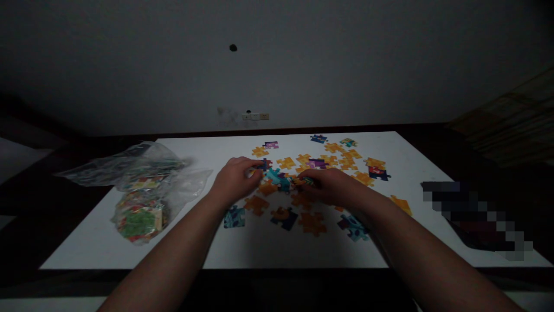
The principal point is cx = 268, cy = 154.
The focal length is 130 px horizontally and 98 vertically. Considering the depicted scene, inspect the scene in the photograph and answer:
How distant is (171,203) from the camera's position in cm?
32.5

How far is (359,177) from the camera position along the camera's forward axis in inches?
13.99

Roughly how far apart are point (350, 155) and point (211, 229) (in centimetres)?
43.6

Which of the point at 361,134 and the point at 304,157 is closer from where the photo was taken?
the point at 304,157

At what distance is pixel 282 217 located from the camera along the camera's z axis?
0.959 ft

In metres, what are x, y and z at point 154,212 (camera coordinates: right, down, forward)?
(-0.238, 0.160, 0.279)

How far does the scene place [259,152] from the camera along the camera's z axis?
1.424ft

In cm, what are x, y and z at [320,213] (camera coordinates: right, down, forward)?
(11.5, 17.3, 29.5)

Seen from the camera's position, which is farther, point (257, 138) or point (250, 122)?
point (250, 122)

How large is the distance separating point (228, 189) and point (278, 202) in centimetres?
12.9

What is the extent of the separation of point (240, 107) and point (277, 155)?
3.276 feet

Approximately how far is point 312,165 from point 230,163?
0.749ft

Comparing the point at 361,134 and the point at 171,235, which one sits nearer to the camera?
the point at 171,235

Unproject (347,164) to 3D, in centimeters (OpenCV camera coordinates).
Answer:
(22.9, 3.8, 38.8)

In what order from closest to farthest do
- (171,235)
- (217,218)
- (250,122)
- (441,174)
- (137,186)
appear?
1. (171,235)
2. (217,218)
3. (137,186)
4. (441,174)
5. (250,122)

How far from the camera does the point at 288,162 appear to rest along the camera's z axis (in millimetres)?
400

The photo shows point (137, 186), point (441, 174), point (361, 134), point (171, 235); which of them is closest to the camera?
point (171, 235)

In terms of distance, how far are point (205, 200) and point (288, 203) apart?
18.3 centimetres

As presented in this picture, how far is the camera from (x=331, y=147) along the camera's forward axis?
440 millimetres

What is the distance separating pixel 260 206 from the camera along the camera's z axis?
1.022ft

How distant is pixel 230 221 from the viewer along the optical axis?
0.954ft

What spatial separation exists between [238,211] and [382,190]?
35.5 cm

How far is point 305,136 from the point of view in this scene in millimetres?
484
